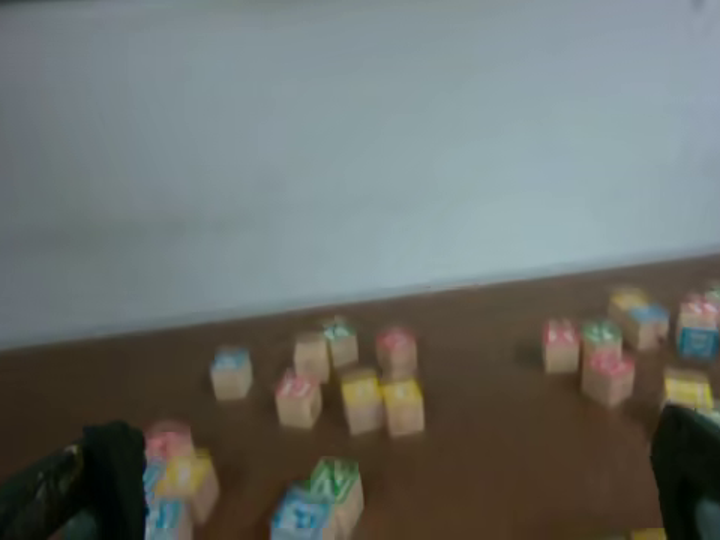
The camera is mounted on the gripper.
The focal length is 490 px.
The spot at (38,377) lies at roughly 22.0 in from the camera.
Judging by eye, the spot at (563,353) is 17.7 in from the camera.
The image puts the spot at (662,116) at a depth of 23.6 in.
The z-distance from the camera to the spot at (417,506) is 13.1 in.
